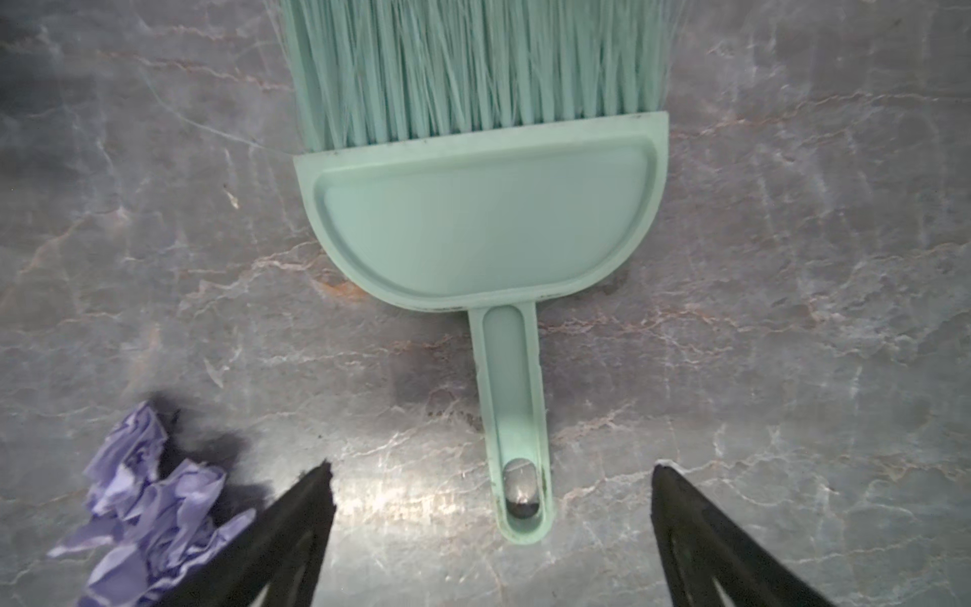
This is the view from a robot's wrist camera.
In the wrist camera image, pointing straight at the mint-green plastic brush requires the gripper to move up.
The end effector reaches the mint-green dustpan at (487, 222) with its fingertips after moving 0.0 cm to the right, 5.4 cm up and 5.6 cm forward.
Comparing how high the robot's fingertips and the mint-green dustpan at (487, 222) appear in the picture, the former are lower.
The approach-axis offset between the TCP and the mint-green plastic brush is 6.6 cm.
